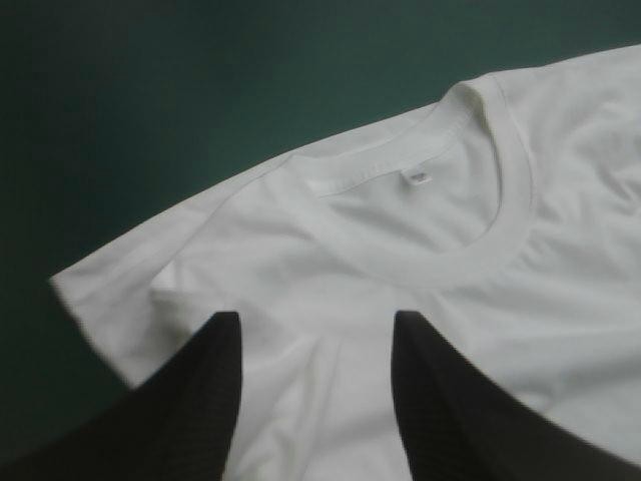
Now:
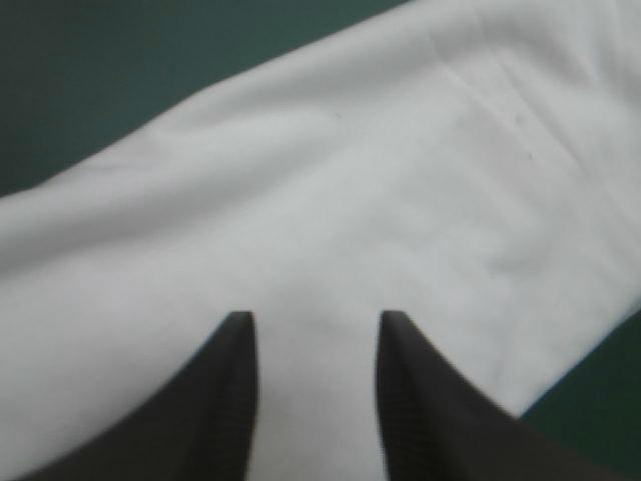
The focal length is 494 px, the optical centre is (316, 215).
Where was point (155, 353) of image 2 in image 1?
[464, 280]
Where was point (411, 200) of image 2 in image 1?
[607, 235]
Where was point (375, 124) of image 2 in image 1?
[587, 191]
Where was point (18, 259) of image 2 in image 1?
[410, 222]
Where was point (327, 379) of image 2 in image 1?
[551, 320]
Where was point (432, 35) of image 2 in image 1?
[623, 150]
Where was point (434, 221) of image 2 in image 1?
[621, 249]
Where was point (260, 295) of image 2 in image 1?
[517, 266]
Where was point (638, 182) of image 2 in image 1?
out of view
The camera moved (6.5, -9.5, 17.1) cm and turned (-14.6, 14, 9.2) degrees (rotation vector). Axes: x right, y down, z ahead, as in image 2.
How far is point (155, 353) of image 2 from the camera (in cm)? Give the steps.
In image 1: (464, 280)
Lens distortion: small
Without the rotation = (464, 280) rotated by (14.6, -14, -9.2) degrees = (337, 139)
Parallax in y = 139 - 353 = -214 px
Pixels from centre = 139 - 215 = -76 px
Depth = (focal length · move down - pixels from centre · move ahead) / parallax = (494 · (-9.5) - (-76) · 17.1) / (-214) = (-4693 - (-1299.6)) / (-214) = -3393.4 / (-214) = 15.9 cm
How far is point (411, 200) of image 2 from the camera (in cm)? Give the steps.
In image 1: (607, 235)
Lens distortion: small
Without the rotation = (607, 235) rotated by (14.6, -14, -9.2) degrees = (458, 77)
Parallax in y = 77 - 200 = -123 px
Pixels from centre = 77 - 215 = -138 px
Depth = (focal length · move down - pixels from centre · move ahead) / parallax = (494 · (-9.5) - (-138) · 17.1) / (-123) = (-4693 - (-2359.8)) / (-123) = -2333.2 / (-123) = 19.0 cm
